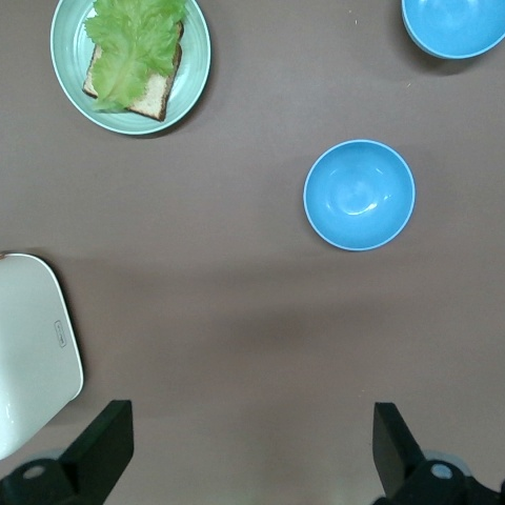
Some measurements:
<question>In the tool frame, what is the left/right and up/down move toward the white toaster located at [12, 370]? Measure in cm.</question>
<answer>left 29.4, then down 9.2</answer>
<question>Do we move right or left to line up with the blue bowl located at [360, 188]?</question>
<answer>right</answer>
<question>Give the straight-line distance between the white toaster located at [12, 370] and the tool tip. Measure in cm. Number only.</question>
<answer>42.0</answer>
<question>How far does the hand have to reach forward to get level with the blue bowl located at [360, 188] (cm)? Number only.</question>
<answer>38.0</answer>
